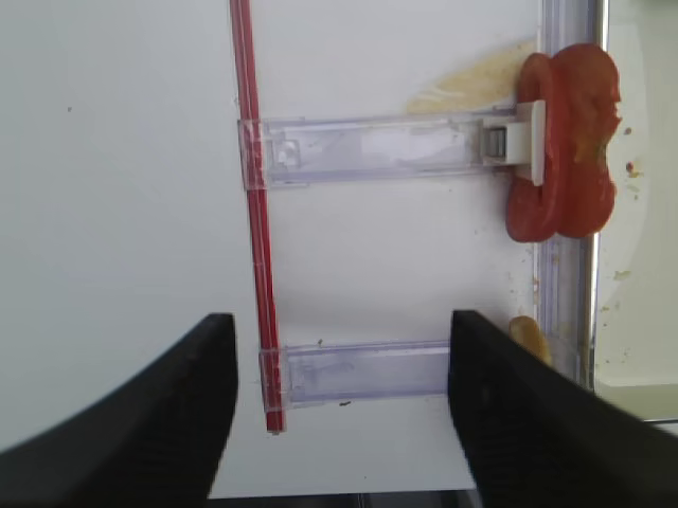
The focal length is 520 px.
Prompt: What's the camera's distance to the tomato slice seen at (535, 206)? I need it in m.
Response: The depth is 0.259 metres.

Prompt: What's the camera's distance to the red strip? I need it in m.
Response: The depth is 0.280 metres.

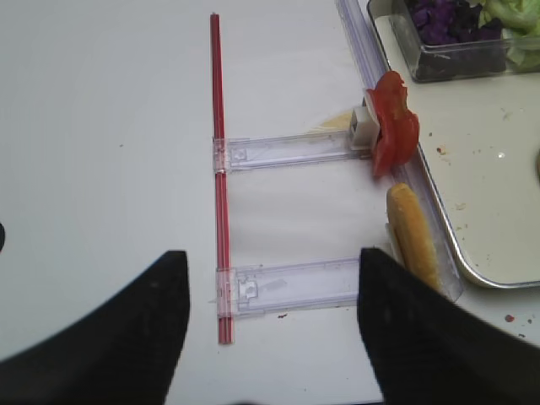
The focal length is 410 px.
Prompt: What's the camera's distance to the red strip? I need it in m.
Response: The depth is 0.374 metres.

